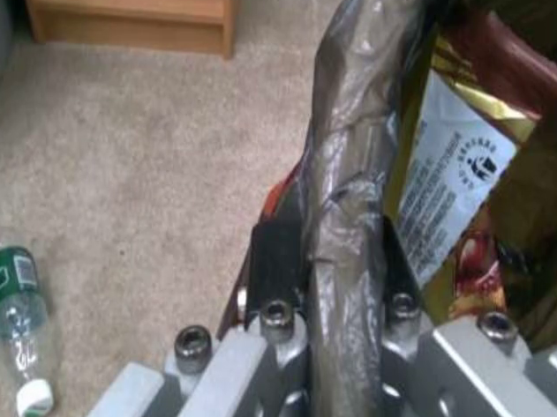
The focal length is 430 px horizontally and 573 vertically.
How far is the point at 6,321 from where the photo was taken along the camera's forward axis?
1.578 ft

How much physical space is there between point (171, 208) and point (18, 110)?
34.3 centimetres

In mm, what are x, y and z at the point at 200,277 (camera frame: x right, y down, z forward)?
(-105, 70, 599)

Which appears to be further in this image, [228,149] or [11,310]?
[228,149]

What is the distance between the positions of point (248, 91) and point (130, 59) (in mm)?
259

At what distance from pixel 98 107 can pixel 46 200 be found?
0.197 m

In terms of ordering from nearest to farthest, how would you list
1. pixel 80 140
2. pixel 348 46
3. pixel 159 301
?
pixel 348 46
pixel 159 301
pixel 80 140

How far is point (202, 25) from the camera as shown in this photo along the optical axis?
0.925 m

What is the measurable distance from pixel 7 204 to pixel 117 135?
19.3cm

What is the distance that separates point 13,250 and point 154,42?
1.673 ft

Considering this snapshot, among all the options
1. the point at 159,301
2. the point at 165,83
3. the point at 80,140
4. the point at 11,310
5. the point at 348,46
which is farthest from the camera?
the point at 165,83

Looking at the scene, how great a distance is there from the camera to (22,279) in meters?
0.528

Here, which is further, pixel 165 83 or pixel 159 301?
pixel 165 83

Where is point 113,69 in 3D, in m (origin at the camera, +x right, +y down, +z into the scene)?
(-0.335, -0.213, 0.887)

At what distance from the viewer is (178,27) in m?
0.927

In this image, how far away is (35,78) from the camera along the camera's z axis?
83.9 cm

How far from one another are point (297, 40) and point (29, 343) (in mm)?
730

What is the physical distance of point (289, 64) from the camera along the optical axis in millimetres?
949

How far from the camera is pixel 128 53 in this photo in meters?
0.925

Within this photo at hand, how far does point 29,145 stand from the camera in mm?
727

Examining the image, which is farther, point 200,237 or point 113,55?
point 113,55

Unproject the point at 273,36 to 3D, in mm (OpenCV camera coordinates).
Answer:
(-10, -300, 1012)

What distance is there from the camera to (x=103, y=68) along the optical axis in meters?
0.883
